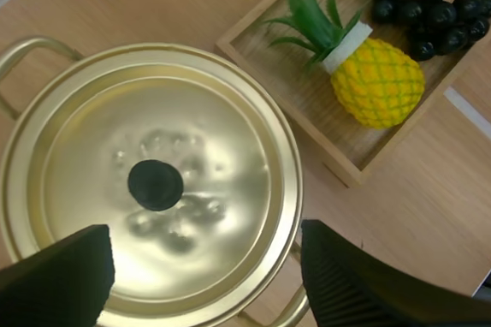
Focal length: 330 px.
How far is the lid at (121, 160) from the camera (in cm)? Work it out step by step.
Actual span ~ 17.0 cm
Edges: (41, 91), (266, 285)
Apparent span = sqrt((266 - 41)**2 + (285 - 91)**2) = 297 px
Depth = focal length * actual span / apparent span = 330 * 17.0 / 297 = 18.9 cm
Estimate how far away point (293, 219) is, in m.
0.20
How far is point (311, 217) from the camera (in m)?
0.28
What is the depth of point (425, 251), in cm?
28.4
